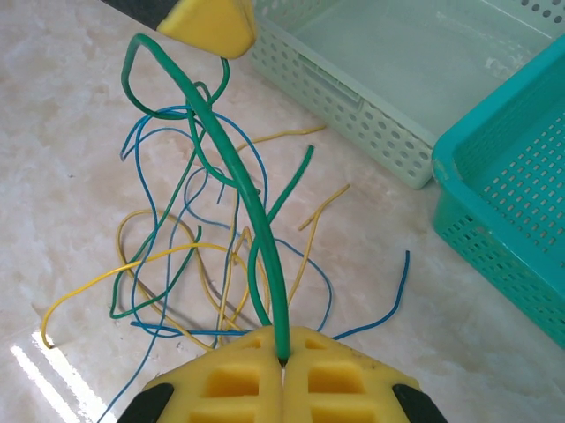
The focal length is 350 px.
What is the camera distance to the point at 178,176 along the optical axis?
335 mm

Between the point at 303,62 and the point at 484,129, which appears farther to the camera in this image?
the point at 303,62

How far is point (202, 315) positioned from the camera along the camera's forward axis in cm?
28.1

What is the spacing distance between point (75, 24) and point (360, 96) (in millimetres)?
370

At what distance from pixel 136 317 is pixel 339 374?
249mm

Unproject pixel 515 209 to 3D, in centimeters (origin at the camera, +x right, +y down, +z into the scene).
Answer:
(22.3, -0.6, 33.0)

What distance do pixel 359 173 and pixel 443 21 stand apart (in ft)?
0.860

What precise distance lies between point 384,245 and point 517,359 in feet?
0.450

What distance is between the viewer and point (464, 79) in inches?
15.72

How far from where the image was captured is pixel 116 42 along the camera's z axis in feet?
1.339

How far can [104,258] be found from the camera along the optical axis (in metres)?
0.298

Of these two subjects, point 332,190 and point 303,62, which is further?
point 332,190

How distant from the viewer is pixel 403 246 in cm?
31.3

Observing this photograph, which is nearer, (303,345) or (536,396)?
(303,345)

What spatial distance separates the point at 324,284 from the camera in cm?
29.6

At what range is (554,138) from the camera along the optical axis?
14.50 inches

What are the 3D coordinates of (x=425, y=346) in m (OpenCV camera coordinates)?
(0.115, 0.106, 0.278)

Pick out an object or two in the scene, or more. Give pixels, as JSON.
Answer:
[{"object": "green cable", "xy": [236, 168]}]
